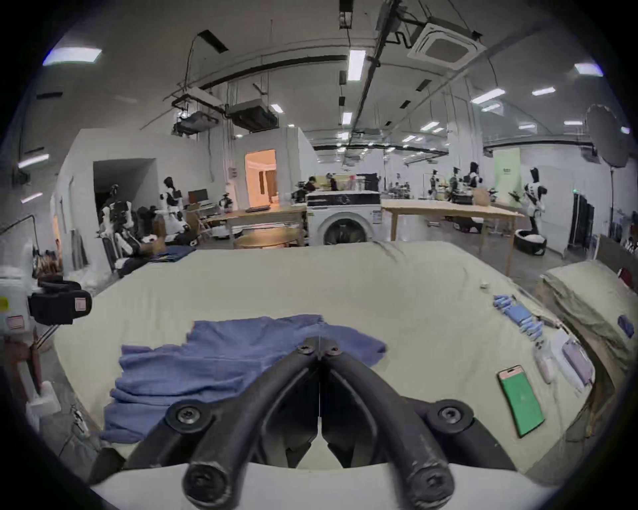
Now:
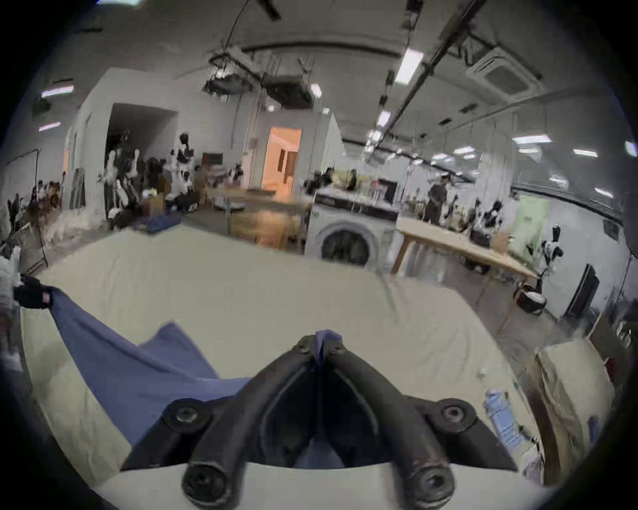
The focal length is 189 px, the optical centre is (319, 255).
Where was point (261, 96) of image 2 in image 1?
[228, 127]
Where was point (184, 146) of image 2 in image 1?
[171, 189]
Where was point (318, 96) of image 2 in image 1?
[281, 113]
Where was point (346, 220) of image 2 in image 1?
[338, 212]
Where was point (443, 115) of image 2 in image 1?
[401, 99]
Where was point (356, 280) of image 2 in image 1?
[359, 251]
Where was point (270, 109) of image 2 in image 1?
[240, 137]
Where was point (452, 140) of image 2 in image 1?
[416, 120]
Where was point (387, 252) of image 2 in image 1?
[381, 230]
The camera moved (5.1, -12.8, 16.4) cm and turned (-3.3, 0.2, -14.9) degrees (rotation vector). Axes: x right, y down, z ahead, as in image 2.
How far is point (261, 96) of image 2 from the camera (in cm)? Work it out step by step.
In image 1: (228, 127)
Lens distortion: too large to triangulate
Depth ≈ 451.9 cm
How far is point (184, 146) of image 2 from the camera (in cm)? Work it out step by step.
In image 1: (171, 189)
Lens distortion: too large to triangulate
Depth ≈ 260.8 cm
